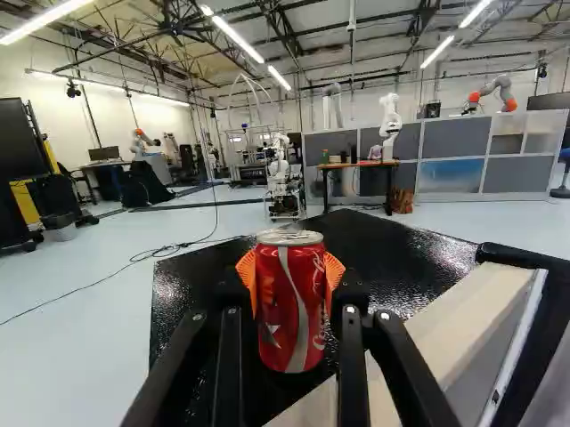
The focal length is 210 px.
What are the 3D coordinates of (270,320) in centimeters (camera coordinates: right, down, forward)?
(-2.0, 8.1, 17.5)

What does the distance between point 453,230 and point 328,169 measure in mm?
1724

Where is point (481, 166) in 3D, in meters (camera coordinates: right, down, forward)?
(2.685, -0.806, 3.023)

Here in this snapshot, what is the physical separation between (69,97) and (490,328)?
7.786 metres

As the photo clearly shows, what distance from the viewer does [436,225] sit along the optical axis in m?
2.461

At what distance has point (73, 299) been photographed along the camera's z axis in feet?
5.367

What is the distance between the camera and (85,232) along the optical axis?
329.4cm

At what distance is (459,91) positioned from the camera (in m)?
6.638

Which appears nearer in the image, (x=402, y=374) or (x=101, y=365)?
(x=402, y=374)

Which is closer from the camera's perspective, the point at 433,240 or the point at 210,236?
the point at 433,240

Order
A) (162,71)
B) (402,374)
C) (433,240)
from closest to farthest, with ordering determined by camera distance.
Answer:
(402,374) → (433,240) → (162,71)

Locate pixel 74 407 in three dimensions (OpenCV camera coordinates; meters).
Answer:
(-0.945, 0.796, 0.859)

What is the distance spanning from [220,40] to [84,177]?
5269 mm

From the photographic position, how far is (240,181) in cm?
609.2

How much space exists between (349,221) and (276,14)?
7140 mm

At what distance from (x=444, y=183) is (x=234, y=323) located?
12.817 feet

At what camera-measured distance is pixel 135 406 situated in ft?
0.258

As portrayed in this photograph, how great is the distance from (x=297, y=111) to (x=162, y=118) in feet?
14.925

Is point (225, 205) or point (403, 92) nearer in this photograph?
point (225, 205)

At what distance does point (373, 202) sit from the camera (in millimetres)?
3467

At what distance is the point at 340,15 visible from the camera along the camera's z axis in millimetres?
5450

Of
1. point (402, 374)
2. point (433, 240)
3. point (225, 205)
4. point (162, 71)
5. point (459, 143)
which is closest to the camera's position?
point (402, 374)

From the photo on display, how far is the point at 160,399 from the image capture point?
0.268ft
